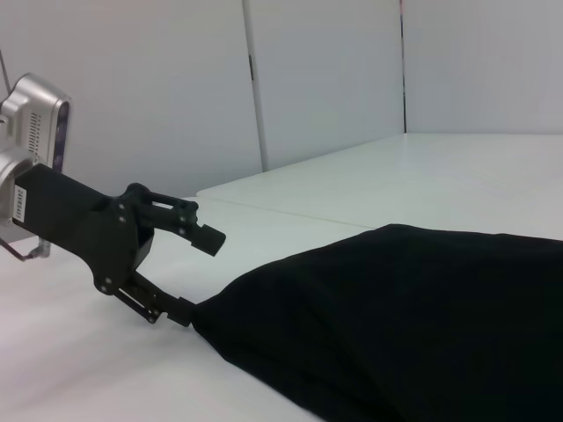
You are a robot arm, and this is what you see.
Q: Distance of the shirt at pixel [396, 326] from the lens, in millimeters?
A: approximately 373 mm
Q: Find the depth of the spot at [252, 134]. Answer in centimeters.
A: approximately 101.1 cm
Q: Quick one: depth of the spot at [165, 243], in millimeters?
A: approximately 629 mm
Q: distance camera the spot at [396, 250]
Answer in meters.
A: approximately 0.500 m
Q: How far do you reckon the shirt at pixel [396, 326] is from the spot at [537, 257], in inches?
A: approximately 6.4 in
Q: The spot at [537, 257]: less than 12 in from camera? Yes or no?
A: no
